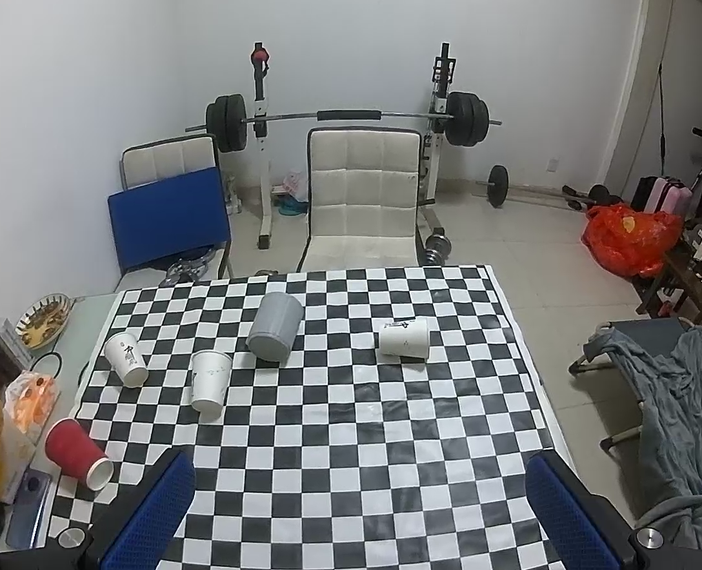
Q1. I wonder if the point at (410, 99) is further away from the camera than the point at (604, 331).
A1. Yes

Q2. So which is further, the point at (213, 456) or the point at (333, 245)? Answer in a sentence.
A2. I'd go with the point at (333, 245).

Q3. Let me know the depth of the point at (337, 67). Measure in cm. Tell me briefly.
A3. Roughly 213 cm.

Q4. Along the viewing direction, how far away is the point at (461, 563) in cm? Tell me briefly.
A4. Approximately 43 cm.

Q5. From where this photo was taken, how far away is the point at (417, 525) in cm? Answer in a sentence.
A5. The point at (417, 525) sits about 48 cm away.

